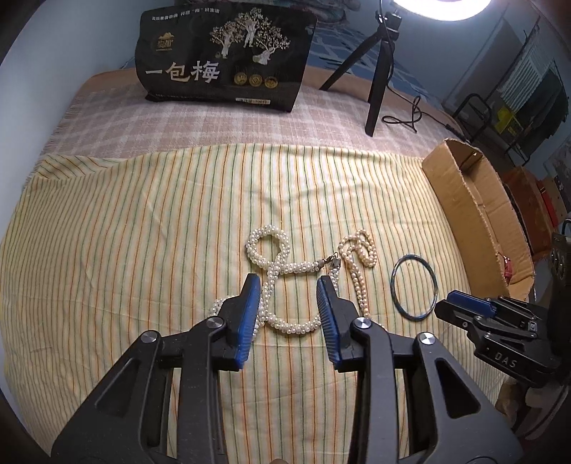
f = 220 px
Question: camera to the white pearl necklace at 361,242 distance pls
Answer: 20.3 cm.

